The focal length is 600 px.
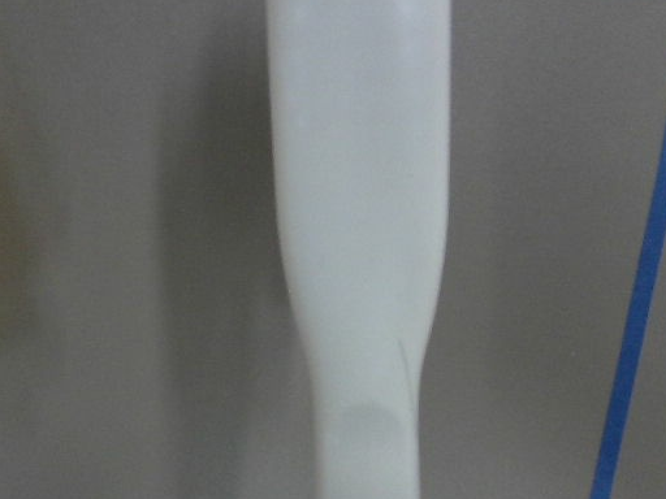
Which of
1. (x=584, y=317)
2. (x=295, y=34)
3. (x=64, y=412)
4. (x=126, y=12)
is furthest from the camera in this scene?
(x=584, y=317)

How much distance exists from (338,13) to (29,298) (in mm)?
204

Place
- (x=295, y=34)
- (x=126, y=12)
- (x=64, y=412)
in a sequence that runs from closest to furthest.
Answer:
(x=295, y=34) → (x=126, y=12) → (x=64, y=412)

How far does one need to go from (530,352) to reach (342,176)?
0.660 feet

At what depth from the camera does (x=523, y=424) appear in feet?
0.944

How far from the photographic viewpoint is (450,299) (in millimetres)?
275

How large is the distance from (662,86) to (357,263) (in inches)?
8.79

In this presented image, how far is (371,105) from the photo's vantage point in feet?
0.372

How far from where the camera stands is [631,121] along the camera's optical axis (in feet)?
0.894

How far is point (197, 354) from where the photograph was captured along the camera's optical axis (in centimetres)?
26.5

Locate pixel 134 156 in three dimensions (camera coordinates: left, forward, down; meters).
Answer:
(0.084, 0.251, -0.039)

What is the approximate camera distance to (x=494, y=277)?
0.276 meters

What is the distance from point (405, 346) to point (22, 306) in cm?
20.1

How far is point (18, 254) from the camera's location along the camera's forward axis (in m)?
0.251

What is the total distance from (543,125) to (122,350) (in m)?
0.210

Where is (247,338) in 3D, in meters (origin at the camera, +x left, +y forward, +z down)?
(0.038, 0.267, 0.040)

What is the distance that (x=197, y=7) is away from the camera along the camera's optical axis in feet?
0.803

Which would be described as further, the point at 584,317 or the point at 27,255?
the point at 584,317

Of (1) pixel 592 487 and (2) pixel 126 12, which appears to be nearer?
(2) pixel 126 12

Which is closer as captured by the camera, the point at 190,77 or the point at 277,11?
the point at 277,11

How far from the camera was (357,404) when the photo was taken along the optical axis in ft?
0.390

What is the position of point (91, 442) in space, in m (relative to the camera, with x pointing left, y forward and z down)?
(0.108, 0.266, 0.087)

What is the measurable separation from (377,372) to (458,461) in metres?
0.192
